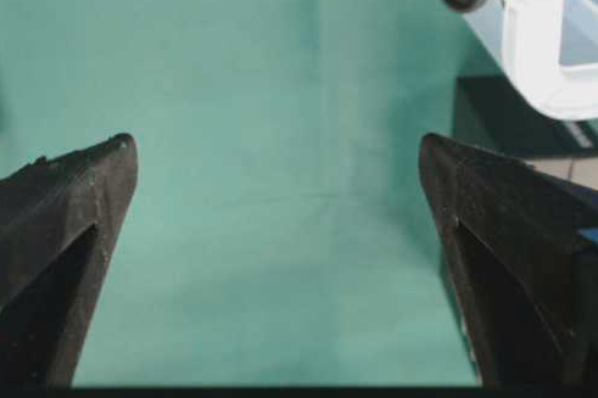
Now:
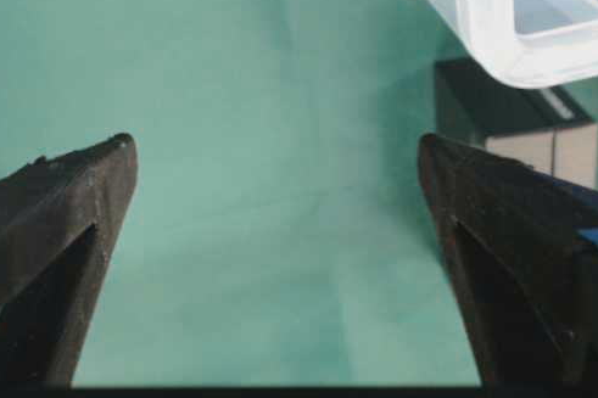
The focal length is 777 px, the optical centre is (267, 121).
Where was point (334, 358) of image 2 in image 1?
[325, 358]
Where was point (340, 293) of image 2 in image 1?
[338, 295]
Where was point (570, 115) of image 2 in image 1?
[589, 144]
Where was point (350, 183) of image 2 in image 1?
[360, 188]
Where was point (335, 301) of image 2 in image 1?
[333, 302]
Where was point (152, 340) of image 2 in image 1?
[149, 324]
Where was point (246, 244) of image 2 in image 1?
[252, 238]
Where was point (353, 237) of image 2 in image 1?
[358, 242]
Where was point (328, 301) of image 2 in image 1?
[326, 301]
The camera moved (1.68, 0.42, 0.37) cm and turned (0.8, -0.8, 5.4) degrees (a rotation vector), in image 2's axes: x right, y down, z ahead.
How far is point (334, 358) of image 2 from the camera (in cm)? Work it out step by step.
In image 1: (325, 358)
Lens distortion: small
Without the rotation = (325, 358) rotated by (-0.8, 0.8, -5.4) degrees = (359, 363)
Parallax in x = 359 - 334 = 25 px
Pixels from centre = 359 - 267 = 92 px
Depth = (focal length * move right - pixels from centre * move ahead) / parallax = (777 * 1.68 - 92 * 0.37) / 25 = (1305.36 - 34.04) / 25 = 1271.32 / 25 = 50.9 cm
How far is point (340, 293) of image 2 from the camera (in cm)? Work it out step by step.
In image 1: (338, 295)
Lens distortion: small
Without the rotation = (338, 295) rotated by (-0.8, 0.8, -5.4) degrees = (366, 299)
Parallax in x = 366 - 340 = 26 px
Pixels from centre = 366 - 267 = 99 px
Depth = (focal length * move right - pixels from centre * move ahead) / parallax = (777 * 1.68 - 99 * 0.37) / 26 = (1305.36 - 36.63) / 26 = 1268.73 / 26 = 48.8 cm
